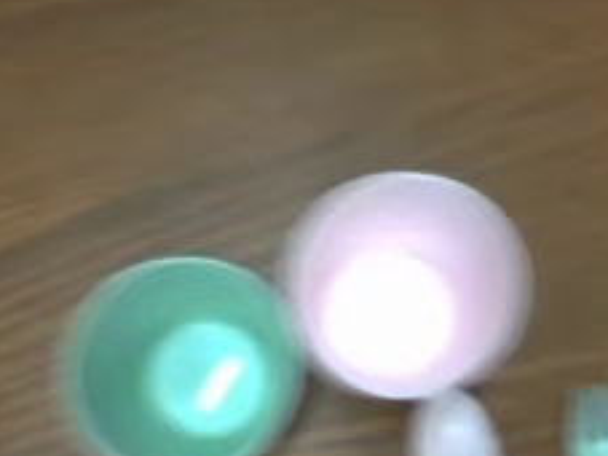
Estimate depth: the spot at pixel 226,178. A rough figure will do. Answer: 39 cm
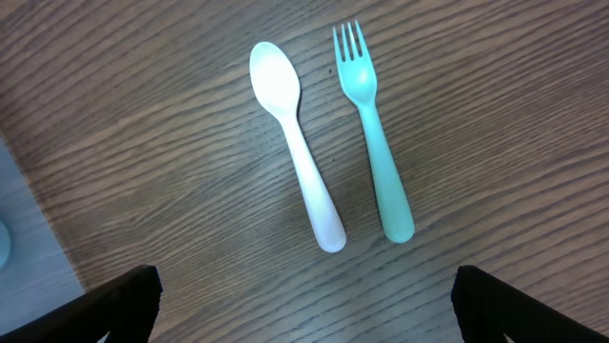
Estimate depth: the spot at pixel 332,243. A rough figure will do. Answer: 23 cm
